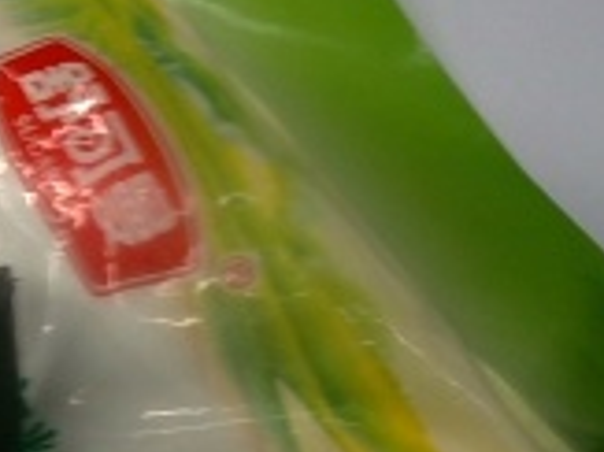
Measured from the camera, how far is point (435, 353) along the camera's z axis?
98mm

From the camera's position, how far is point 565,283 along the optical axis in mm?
117

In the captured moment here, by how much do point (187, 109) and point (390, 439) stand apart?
52 mm

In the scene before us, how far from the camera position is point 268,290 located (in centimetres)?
9.6

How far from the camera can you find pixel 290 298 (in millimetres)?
97

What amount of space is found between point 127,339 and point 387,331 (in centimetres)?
3.1

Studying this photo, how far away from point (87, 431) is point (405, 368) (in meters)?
0.038

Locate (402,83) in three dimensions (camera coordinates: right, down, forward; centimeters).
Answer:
(1.6, -2.3, 13.3)

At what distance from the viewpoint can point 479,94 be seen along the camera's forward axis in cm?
14.2

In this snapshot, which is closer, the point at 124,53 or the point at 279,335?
the point at 279,335

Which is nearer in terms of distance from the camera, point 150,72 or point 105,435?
point 105,435

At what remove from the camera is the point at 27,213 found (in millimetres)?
98

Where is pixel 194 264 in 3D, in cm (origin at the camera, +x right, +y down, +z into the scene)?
(-1.3, 0.5, 9.6)

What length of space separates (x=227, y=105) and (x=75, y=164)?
2.5 cm

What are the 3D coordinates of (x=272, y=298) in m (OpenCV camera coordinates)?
(-0.004, 0.009, 0.096)

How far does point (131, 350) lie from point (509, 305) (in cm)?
5.3

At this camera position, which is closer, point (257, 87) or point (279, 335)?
point (279, 335)

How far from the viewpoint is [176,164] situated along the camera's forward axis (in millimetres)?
103

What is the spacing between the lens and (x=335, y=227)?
0.106m

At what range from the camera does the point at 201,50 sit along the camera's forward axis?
12.4 cm
